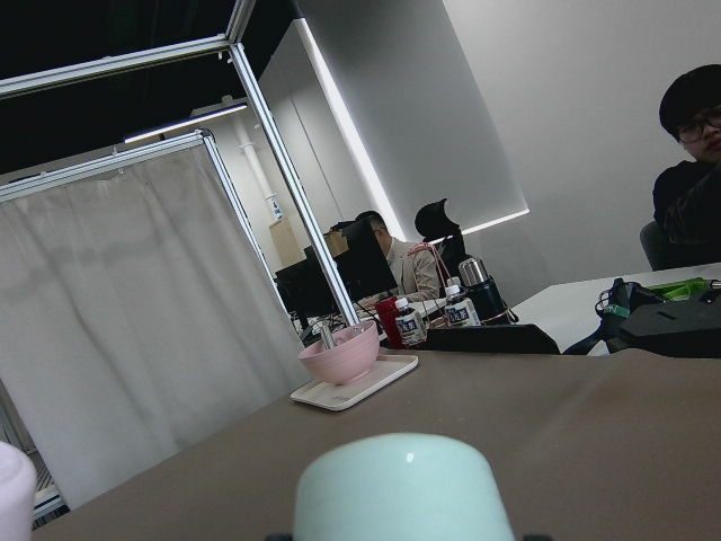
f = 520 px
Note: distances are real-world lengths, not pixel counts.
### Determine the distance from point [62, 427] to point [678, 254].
around 195.4 centimetres

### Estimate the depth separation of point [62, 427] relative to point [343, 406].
around 70.1 centimetres

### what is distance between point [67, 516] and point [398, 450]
around 124.8 centimetres

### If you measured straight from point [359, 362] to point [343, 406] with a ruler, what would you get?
around 17.6 centimetres

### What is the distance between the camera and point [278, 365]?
around 206.1 centimetres

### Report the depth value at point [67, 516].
around 109.7 centimetres

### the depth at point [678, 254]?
around 141.6 centimetres

